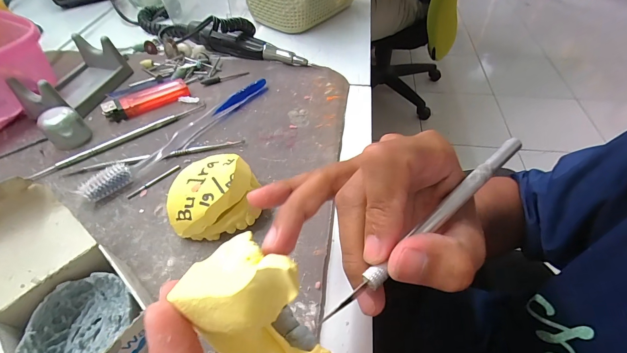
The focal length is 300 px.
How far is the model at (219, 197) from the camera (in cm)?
20.8
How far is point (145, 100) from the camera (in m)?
0.29
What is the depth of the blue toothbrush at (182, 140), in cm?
27.0
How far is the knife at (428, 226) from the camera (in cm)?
13.8
